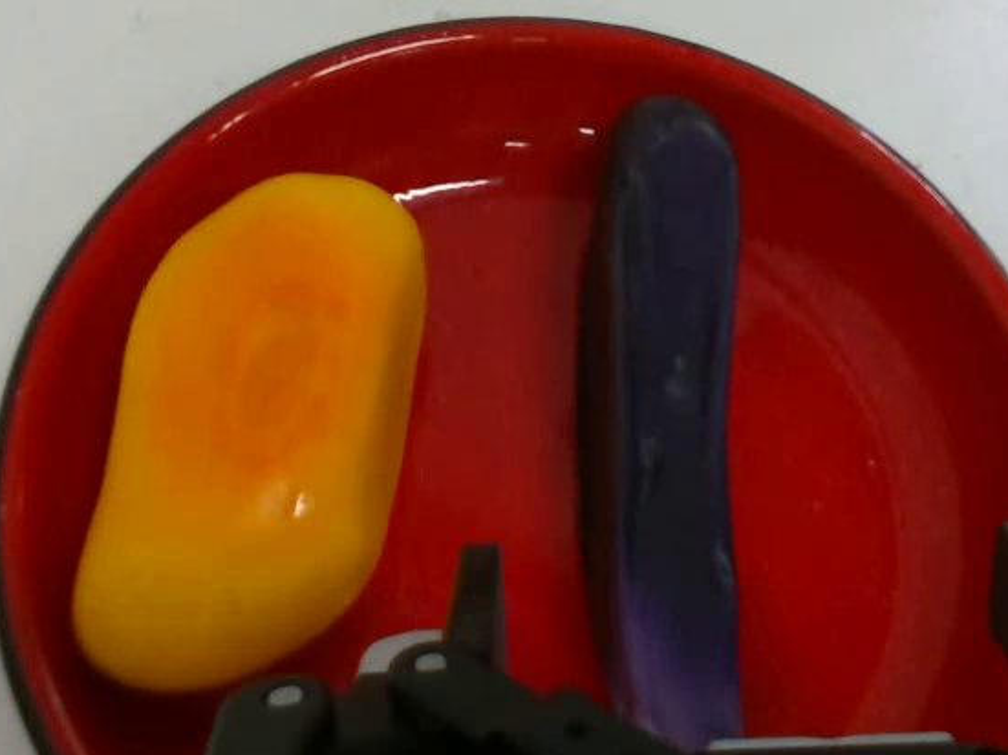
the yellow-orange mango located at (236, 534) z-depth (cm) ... 22
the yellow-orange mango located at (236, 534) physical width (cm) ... 6
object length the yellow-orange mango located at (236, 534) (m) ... 0.12
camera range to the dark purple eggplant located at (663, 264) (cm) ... 27
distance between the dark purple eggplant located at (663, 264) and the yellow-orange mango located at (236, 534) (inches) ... 5
